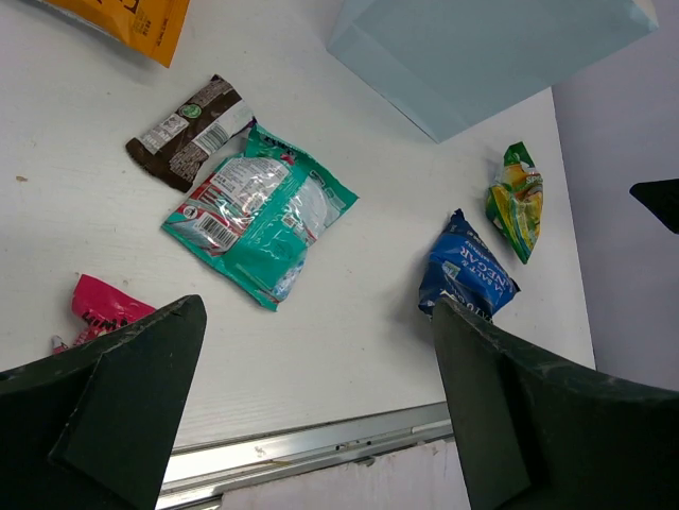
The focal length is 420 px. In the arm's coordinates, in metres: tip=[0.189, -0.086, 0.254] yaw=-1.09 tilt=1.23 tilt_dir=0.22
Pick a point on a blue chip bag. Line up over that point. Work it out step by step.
Blue chip bag: pixel (463, 271)
Spot straight below the gripper: (152, 341)
Error right in the image ≈ 0.337 m
Error up in the image ≈ 0.097 m
Image right, in the arm's axes = (cos(yaw), sin(yaw)) = (cos(-1.09), sin(-1.09)) = (0.462, -0.887)
Image up, in the arm's axes = (-sin(yaw), cos(yaw)) = (0.887, 0.462)
Move = error right * image right + error up * image up = 0.337 * (0.462, -0.887) + 0.097 * (0.887, 0.462) = (0.242, -0.254) m
New position = tip + move = (0.189, -0.086) + (0.242, -0.254) = (0.431, -0.340) m
Length of the move = sqrt(0.242^2 + (-0.254)^2) = 0.351 m
Lined up to begin with (within 0.02 m)? 0.351 >= 0.02, so no
